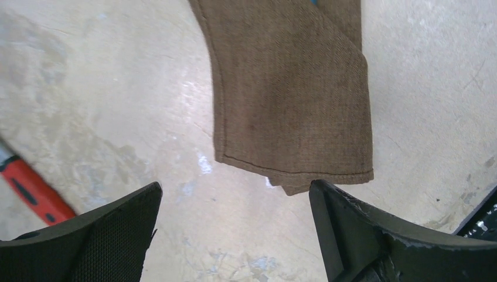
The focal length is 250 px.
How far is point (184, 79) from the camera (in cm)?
22.6
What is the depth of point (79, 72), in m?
0.24
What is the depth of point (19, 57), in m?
0.24
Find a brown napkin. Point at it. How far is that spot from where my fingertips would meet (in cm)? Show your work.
Where the fingertips would meet: at (238, 186), depth ≈ 14.8 cm
Brown napkin: at (292, 116), depth ≈ 19.9 cm
Forward = object depth - fingertip depth = 19.9 - 14.8 = 5.1 cm
Right of the fingertips ≈ 4.0 cm
Down from the fingertips ≈ -4.6 cm
Total distance = √(forward² + right² + down²) = √(5.1² + 4.0² + (-4.6)²) = 7.9 cm
